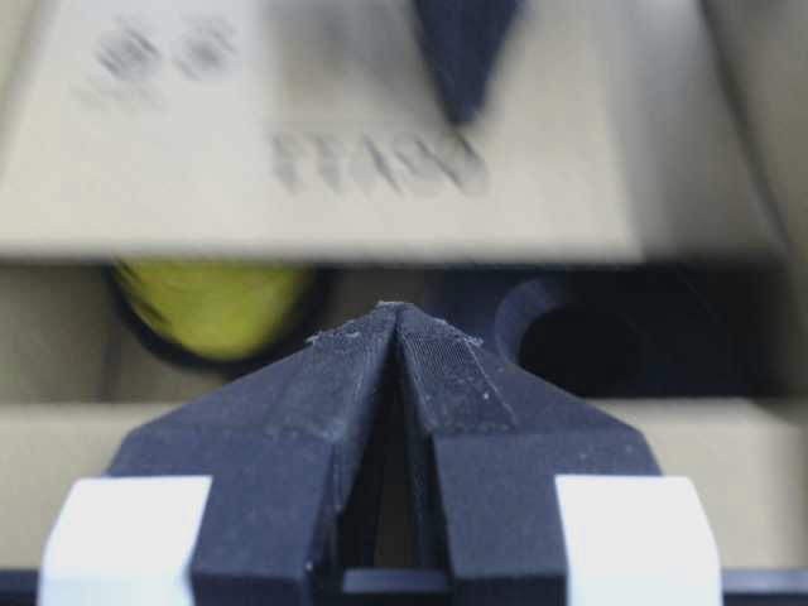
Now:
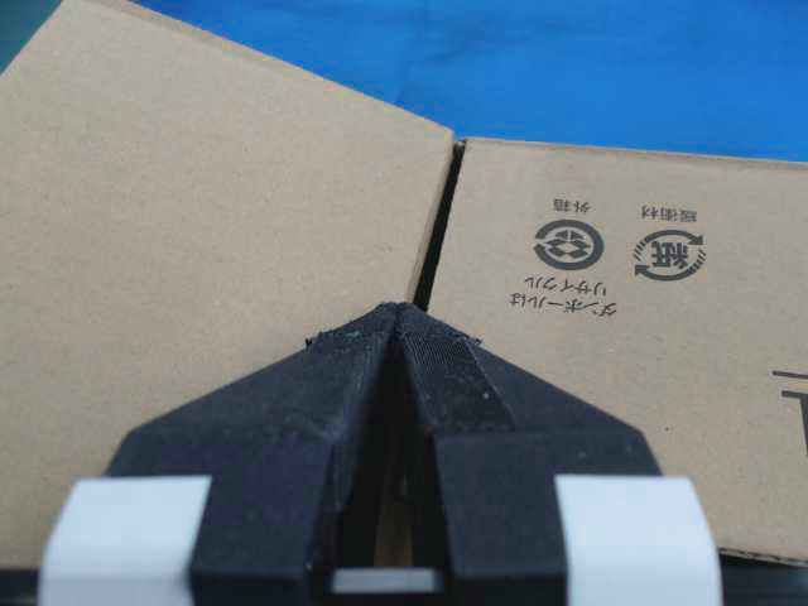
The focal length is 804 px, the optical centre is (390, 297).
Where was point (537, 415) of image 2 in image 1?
on the gripper
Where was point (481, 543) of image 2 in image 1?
on the gripper
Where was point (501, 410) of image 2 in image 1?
on the gripper
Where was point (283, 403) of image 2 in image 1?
on the gripper
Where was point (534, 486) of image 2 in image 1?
on the gripper
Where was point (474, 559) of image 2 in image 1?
on the gripper
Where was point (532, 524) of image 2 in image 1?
on the gripper
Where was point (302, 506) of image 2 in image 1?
on the gripper
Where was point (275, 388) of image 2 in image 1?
on the gripper
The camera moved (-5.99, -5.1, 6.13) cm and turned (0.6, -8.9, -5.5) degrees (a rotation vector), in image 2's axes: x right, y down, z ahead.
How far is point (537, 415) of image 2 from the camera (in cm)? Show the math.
Match in image 1: it moves with the camera, so can't triangulate
Depth by eye ≈ 8.6 cm
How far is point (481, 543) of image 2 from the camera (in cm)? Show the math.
Match in image 1: it moves with the camera, so can't triangulate
Depth by eye ≈ 6.6 cm
